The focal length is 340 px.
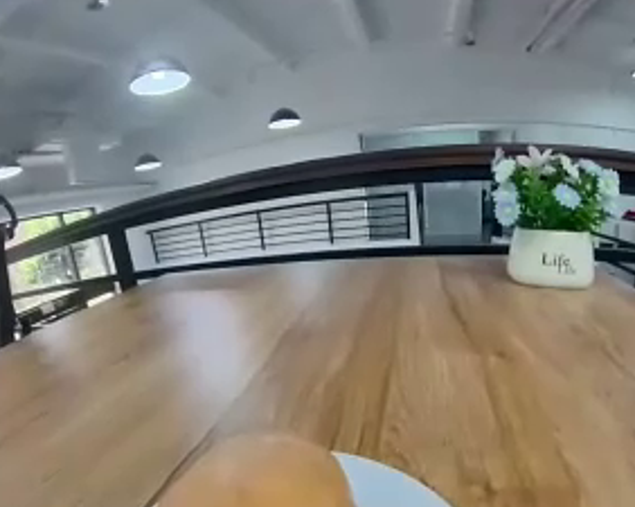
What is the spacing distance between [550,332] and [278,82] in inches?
246.62

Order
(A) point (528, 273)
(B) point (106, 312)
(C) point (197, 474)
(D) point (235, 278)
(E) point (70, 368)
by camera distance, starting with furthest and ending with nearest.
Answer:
(D) point (235, 278)
(B) point (106, 312)
(A) point (528, 273)
(E) point (70, 368)
(C) point (197, 474)

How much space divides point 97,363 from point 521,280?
565 millimetres

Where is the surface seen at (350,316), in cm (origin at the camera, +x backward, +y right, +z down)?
(-38.8, 3.8, 7.1)

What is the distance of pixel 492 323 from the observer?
0.334m

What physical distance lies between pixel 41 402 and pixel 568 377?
45.9 centimetres

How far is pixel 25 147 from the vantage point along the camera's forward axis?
4199 millimetres

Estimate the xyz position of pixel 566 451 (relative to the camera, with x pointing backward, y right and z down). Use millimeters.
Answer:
(-147, 142, 96)

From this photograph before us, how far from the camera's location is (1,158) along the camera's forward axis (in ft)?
11.618

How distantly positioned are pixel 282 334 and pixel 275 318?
55 mm

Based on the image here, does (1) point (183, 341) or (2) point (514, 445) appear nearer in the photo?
(2) point (514, 445)

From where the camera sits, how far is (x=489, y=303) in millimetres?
393

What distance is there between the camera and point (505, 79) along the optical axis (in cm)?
495.4

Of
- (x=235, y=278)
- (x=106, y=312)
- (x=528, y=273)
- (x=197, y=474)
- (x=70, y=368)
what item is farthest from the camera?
(x=235, y=278)

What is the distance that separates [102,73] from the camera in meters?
4.297

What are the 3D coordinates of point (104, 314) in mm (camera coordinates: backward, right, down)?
(-547, -392, 94)

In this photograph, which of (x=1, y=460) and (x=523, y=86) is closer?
(x=1, y=460)

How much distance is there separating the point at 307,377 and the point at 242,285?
38.9 cm

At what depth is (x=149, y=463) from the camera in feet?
0.520

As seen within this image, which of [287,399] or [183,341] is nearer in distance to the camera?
[287,399]

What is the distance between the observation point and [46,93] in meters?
4.059

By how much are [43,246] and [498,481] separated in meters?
1.551

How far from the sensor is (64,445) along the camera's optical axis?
0.567 feet
